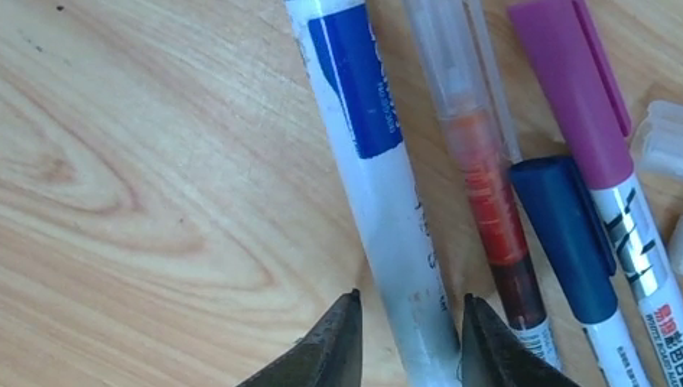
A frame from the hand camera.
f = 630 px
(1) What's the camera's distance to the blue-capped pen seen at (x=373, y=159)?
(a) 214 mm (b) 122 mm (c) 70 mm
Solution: (b) 122 mm
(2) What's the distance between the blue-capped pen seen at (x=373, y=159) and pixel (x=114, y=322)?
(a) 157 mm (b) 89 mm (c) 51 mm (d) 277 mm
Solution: (b) 89 mm
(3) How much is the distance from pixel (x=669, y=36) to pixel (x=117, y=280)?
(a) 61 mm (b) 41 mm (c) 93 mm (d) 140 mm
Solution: (d) 140 mm
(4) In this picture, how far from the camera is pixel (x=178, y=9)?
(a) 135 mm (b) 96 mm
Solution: (a) 135 mm
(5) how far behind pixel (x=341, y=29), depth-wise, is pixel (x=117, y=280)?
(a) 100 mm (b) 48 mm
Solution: (b) 48 mm
